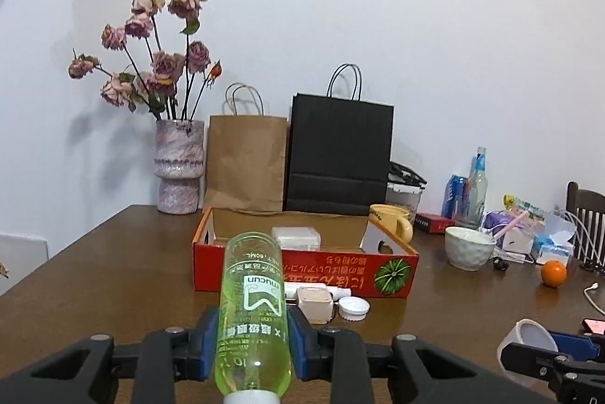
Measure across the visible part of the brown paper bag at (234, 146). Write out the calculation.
Actual size ~ 20.6 cm
Opposite edges: (207, 145), (285, 150)
Size in the image = sqrt((285 - 207)**2 + (150 - 145)**2) = 78 px
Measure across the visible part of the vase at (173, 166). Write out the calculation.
Actual size ~ 12.6 cm
Opposite edges: (154, 166), (204, 166)
Size in the image = 204 - 154 = 50 px
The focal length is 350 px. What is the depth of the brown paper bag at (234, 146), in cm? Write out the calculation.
Depth = focal length * actual size / size in the image = 350 * 20.6 / 78 = 92.4 cm
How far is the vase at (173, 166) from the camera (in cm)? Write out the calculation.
Depth = focal length * actual size / size in the image = 350 * 12.6 / 50 = 88.2 cm
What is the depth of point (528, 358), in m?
0.143
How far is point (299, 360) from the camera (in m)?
0.111
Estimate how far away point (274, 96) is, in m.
0.882
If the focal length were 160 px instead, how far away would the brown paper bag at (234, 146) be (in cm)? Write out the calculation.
Depth = focal length * actual size / size in the image = 160 * 20.6 / 78 = 42.3 cm
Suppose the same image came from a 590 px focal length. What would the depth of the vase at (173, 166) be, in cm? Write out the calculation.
Depth = focal length * actual size / size in the image = 590 * 12.6 / 50 = 148.7 cm
